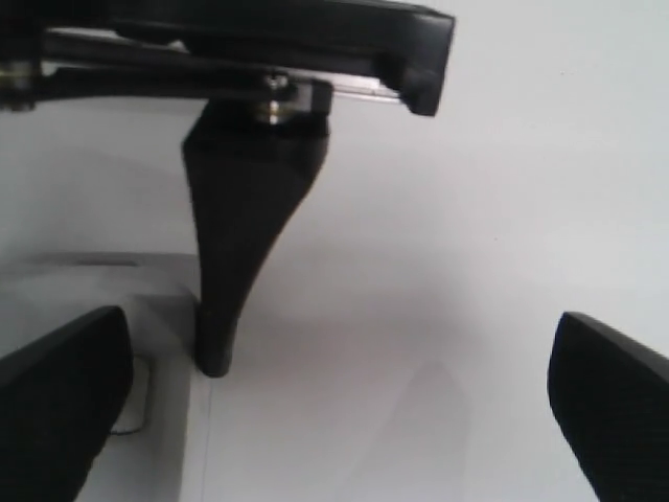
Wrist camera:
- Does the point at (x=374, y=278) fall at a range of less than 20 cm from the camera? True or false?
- true
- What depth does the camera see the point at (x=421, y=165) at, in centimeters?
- 17.6 cm
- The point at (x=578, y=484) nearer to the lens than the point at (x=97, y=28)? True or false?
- false
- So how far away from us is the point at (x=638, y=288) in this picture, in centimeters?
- 16.4 cm
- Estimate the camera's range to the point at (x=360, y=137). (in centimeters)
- 17.8 cm
